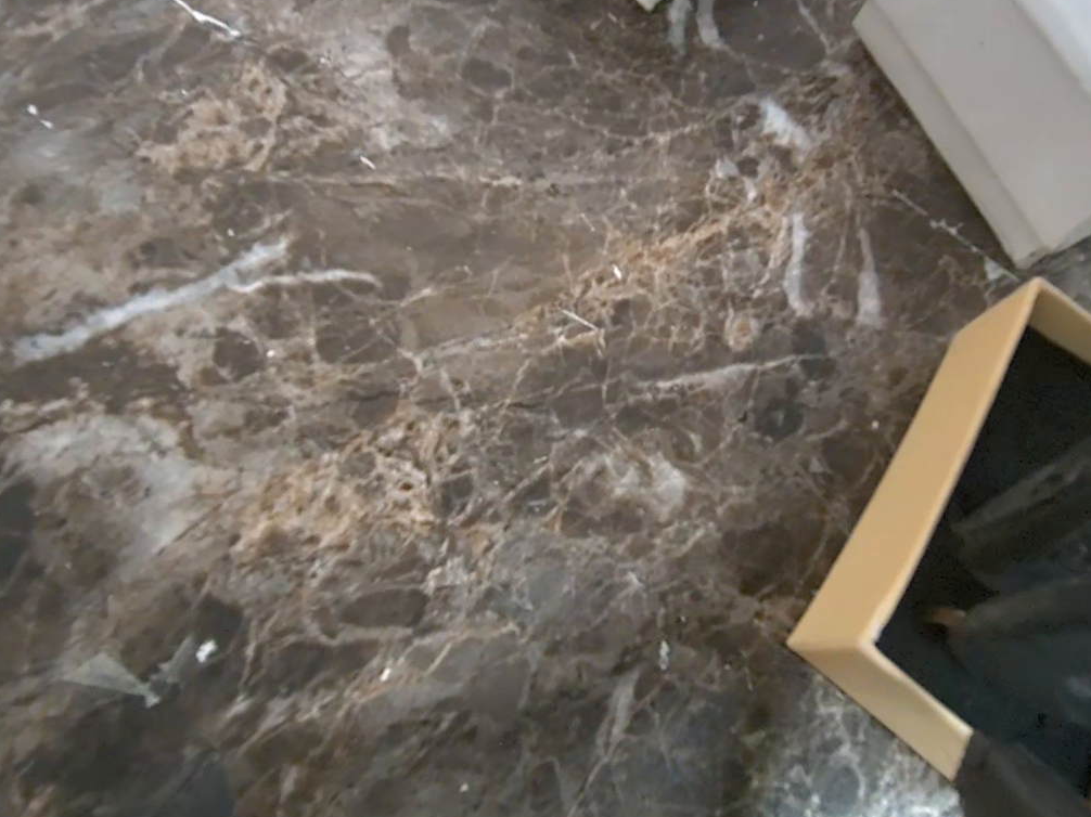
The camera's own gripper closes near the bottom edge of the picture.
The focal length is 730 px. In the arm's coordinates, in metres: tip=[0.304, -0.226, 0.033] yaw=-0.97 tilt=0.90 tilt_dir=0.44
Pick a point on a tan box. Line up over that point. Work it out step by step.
Tan box: at (858, 597)
Spot straight below the gripper: (563, 768)
Offset right in the image ≈ 0.045 m
Offset up in the image ≈ 0.023 m
Image right, in the arm's axes = (cos(yaw), sin(yaw)) = (cos(-0.97), sin(-0.97)) = (0.565, -0.825)
Image up, in the arm's axes = (-sin(yaw), cos(yaw)) = (0.825, 0.565)
Move = offset right × image right + offset up × image up = 0.045 × (0.565, -0.825) + 0.023 × (0.825, 0.565) = (0.044, -0.024) m
Target = tip + move = (0.304, -0.226) + (0.044, -0.024) = (0.348, -0.250) m
Length of the move = √(0.044² + (-0.024)²) = 0.050 m
Already lined up (within 0.02 m)? 0.050 ≥ 0.02, so no
